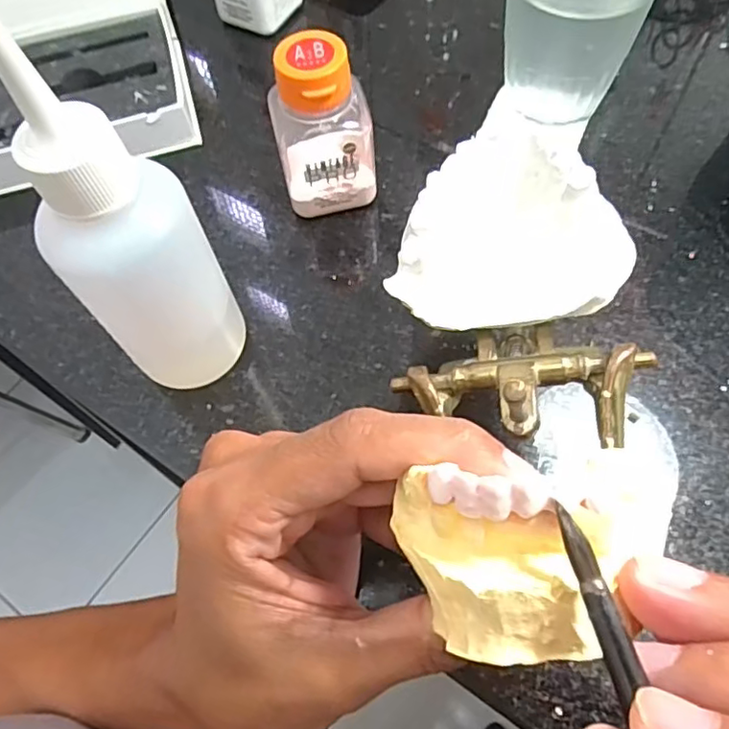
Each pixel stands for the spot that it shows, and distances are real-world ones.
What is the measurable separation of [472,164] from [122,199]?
4.28 inches

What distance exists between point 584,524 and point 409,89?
276mm

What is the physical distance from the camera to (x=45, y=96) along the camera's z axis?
0.150m

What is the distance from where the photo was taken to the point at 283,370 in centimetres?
25.3

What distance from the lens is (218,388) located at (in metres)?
0.251

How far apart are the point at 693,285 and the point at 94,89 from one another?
1.001 ft

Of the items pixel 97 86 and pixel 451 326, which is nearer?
pixel 451 326

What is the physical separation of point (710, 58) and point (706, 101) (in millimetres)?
33

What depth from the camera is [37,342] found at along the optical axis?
267 mm

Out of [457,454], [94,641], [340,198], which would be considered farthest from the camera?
[340,198]

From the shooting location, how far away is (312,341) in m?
0.259

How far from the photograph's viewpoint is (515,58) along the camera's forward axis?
281 mm

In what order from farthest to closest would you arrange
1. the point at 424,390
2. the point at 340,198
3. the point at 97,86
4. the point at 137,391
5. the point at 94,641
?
the point at 97,86, the point at 340,198, the point at 137,391, the point at 94,641, the point at 424,390

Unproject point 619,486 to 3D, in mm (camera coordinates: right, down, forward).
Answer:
(53, 26, 126)

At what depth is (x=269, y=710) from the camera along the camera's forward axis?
16.1 cm

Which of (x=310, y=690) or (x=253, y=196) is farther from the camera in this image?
(x=253, y=196)

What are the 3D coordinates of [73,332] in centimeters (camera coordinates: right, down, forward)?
(-13.0, -1.4, 26.9)

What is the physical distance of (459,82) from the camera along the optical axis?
32.6 centimetres

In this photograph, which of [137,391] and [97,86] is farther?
[97,86]

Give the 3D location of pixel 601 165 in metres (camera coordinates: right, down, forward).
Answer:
(0.116, -0.098, 0.295)

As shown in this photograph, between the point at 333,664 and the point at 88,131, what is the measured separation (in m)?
0.153

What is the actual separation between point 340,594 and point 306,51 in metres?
0.200

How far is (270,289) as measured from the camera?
0.273 meters
